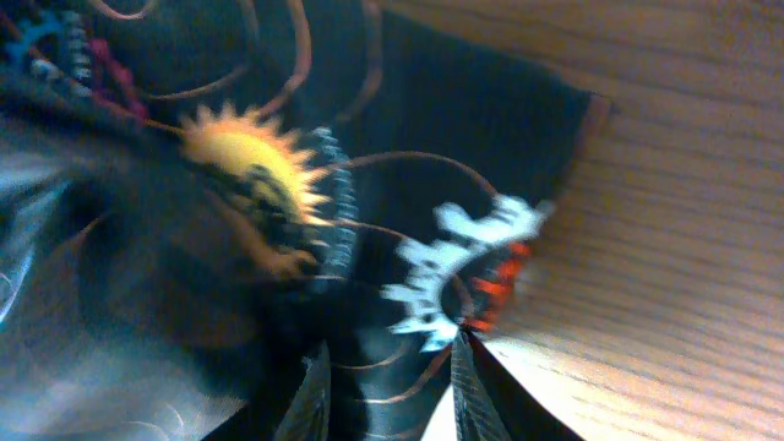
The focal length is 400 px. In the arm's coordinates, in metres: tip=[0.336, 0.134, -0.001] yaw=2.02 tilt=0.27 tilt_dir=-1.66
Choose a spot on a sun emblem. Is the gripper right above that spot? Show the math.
Sun emblem: pixel (235, 145)
Where the gripper would land: (390, 356)
Offset right in the picture: about -0.037 m
Offset up in the picture: about 0.051 m
Picture right, in the arm's axes = (cos(yaw), sin(yaw)) = (cos(2.02), sin(2.02)) = (-0.434, 0.901)
Picture up, in the arm's axes = (-sin(yaw), cos(yaw)) = (-0.901, -0.434)
Move = offset right * picture right + offset up * picture up = -0.037 * (-0.434, 0.901) + 0.051 * (-0.901, -0.434) = (-0.030, -0.055) m
New position = tip + move = (0.336, 0.134) + (-0.030, -0.055) = (0.306, 0.079) m
Distance to move = sqrt((-0.030)^2 + (-0.055)^2) = 0.063 m
Lined up (within 0.02 m)? 0.063 >= 0.02, so no
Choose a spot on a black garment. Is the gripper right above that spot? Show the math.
Black garment: pixel (469, 105)
Where the gripper would land: (390, 356)
Offset right in the picture: about 0.016 m
Offset up in the picture: about 0.060 m
Picture right, in the arm's axes = (cos(yaw), sin(yaw)) = (cos(2.02), sin(2.02)) = (-0.434, 0.901)
Picture up, in the arm's axes = (-sin(yaw), cos(yaw)) = (-0.901, -0.434)
Move = offset right * picture right + offset up * picture up = 0.016 * (-0.434, 0.901) + 0.060 * (-0.901, -0.434) = (-0.061, -0.012) m
New position = tip + move = (0.336, 0.134) + (-0.061, -0.012) = (0.275, 0.122) m
Distance to move = sqrt((-0.061)^2 + (-0.012)^2) = 0.062 m
Lined up (within 0.02 m)? 0.062 >= 0.02, so no
